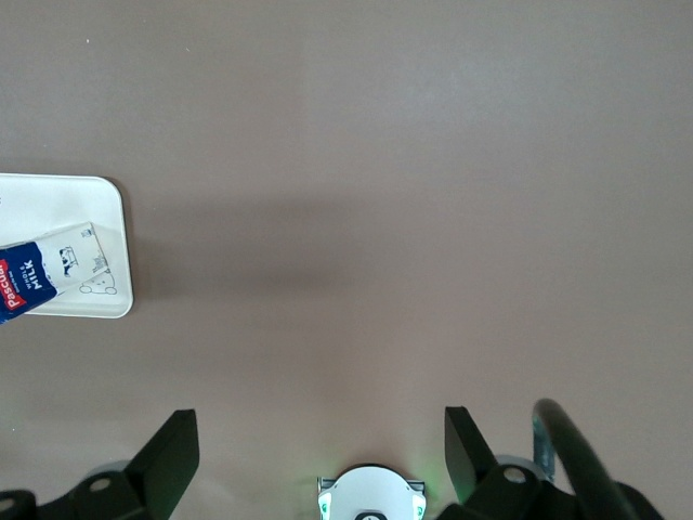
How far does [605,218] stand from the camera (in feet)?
1.89

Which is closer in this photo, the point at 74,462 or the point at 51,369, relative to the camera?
the point at 51,369

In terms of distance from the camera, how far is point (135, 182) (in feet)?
1.97

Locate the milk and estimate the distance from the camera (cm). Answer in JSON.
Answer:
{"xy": [49, 275], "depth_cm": 52.9}

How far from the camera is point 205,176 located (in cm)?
59.2

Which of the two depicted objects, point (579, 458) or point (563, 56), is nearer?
point (579, 458)

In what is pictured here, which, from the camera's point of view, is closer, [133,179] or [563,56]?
[563,56]

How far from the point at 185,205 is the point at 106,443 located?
0.47 m

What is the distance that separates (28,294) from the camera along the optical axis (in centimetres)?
49.6

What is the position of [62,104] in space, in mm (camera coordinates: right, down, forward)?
(-398, -218, 576)

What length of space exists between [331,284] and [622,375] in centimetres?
47.1

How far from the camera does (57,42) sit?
0.55m

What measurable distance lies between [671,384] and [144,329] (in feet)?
2.73

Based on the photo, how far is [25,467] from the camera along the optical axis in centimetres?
76.4

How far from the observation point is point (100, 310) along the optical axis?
0.66 meters

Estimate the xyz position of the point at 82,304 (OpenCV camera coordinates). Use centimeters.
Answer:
(-42.1, 6.8, 65.6)

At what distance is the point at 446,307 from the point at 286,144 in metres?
0.33

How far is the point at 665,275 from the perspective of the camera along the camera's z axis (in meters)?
0.59
